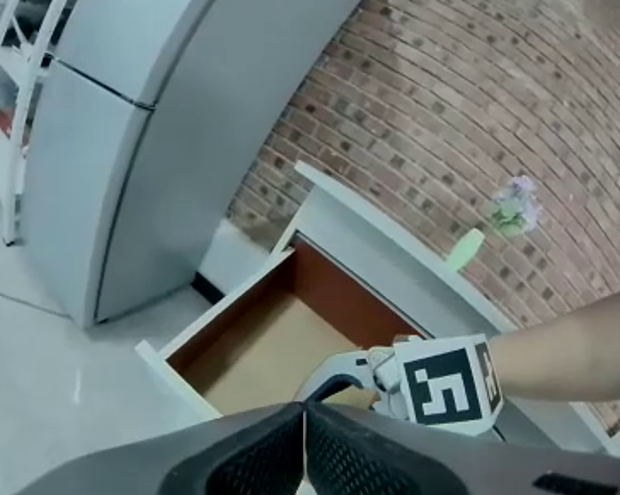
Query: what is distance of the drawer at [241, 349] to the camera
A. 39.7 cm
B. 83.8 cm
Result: A. 39.7 cm
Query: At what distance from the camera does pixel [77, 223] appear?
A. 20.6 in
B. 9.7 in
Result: A. 20.6 in
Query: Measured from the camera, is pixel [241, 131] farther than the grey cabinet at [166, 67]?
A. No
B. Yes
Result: B. Yes
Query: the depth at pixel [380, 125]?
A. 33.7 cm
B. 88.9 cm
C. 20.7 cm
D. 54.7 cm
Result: B. 88.9 cm
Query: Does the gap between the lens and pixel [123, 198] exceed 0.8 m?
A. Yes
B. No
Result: B. No
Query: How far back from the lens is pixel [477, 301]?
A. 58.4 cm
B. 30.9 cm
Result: B. 30.9 cm
